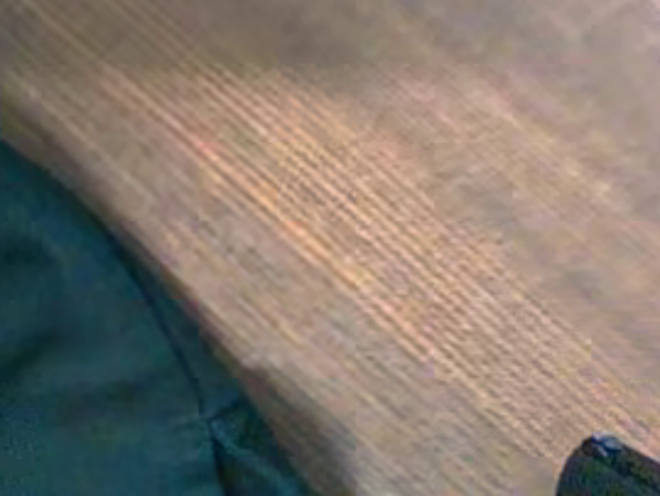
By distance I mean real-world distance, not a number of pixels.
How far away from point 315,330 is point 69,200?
0.064 m

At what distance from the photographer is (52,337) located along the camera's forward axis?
17.0 cm

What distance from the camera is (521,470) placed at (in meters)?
0.205

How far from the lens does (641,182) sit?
0.718 feet

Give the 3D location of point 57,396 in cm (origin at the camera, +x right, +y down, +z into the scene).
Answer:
(-5.9, 3.3, 17.0)

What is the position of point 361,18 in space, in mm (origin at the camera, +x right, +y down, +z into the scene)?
(7, -56, 196)

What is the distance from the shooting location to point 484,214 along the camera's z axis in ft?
0.671

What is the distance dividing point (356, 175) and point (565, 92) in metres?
0.061

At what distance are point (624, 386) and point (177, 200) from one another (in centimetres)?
12.0

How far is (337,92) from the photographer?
19.4 cm

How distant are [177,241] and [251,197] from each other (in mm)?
20

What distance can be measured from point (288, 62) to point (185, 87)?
0.085ft

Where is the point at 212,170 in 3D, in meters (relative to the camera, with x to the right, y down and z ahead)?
(-0.028, -0.018, 0.183)

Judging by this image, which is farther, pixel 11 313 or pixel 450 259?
pixel 450 259

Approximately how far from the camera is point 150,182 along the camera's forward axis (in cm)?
17.9

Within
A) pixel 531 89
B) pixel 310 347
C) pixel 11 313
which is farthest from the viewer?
pixel 531 89

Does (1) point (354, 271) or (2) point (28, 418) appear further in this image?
(1) point (354, 271)

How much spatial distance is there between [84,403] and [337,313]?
0.202ft

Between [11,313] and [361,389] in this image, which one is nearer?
[11,313]

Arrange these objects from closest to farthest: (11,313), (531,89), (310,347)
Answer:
1. (11,313)
2. (310,347)
3. (531,89)

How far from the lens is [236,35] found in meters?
0.186

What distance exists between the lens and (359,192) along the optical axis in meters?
0.194

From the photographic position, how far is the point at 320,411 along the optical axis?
0.622 ft
